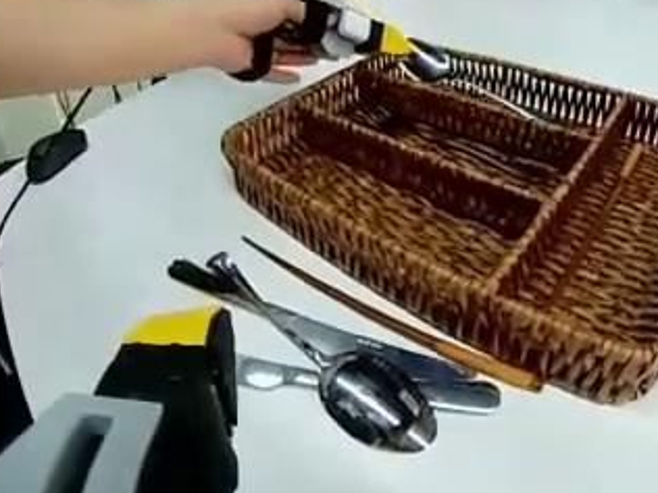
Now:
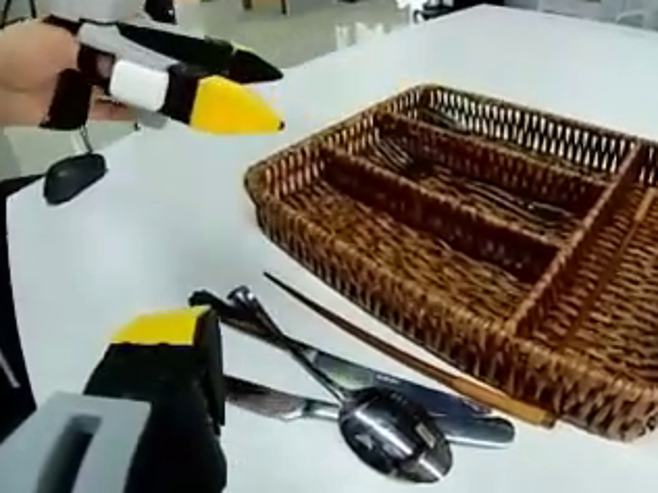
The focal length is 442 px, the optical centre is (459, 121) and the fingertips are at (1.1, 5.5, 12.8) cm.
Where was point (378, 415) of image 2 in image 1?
[360, 382]
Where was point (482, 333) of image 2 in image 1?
[462, 292]
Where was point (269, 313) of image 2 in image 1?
[247, 278]
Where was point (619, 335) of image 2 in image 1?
[607, 295]
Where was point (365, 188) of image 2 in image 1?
[343, 146]
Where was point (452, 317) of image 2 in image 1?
[431, 275]
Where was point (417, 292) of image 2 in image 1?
[395, 250]
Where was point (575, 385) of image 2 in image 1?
[562, 346]
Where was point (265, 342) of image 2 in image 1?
[243, 308]
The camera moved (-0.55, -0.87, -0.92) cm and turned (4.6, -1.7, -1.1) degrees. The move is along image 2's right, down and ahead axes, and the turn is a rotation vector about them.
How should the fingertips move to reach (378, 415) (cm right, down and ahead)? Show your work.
Same point in image 1: (360, 382)
Lens distortion: too large to triangulate
Estimated depth: about 20.0 cm
Right of the camera: about -4.4 cm
Down from the camera: about 16.2 cm
From the fingertips = (right, down, depth) - fingertips = (-4.4, 16.2, 20.0) - (1.1, 5.5, 12.8) = (-5.5, 10.7, 7.2) cm
Is that point where the fingertips would close? no
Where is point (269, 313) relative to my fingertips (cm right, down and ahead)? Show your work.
Same point in image 1: (247, 278)
Lens distortion: too large to triangulate
Estimated depth: about 26.6 cm
Right of the camera: about -13.3 cm
Down from the camera: about 13.4 cm
From the fingertips = (right, down, depth) - fingertips = (-13.3, 13.4, 26.6) - (1.1, 5.5, 12.8) = (-14.4, 7.9, 13.8) cm
Is that point where the fingertips would close? no
